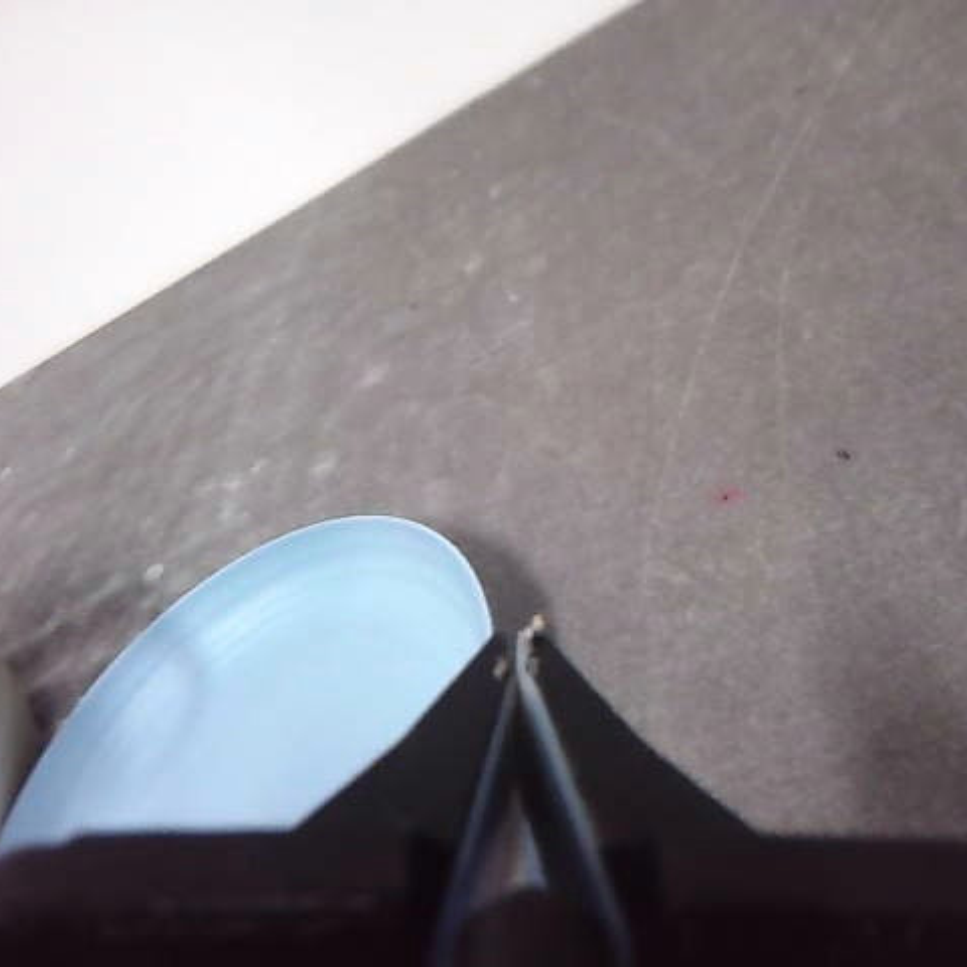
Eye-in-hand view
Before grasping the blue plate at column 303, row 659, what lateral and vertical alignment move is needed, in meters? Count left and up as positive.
0.080, -0.113

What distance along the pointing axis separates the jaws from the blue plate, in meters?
0.177

